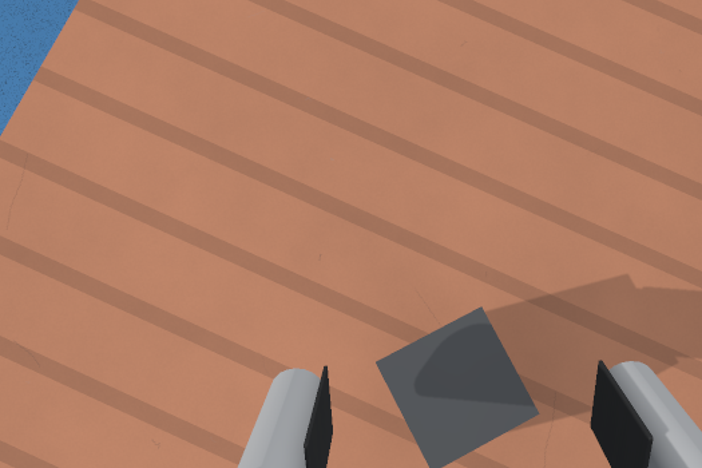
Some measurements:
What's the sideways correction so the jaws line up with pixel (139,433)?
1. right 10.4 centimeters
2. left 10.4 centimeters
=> 2.
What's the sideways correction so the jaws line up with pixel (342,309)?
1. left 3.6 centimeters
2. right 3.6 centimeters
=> 1.
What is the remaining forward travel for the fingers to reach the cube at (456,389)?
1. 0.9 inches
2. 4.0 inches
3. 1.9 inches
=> 1.
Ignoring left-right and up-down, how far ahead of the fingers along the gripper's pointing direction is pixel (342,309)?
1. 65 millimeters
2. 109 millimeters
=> 1.
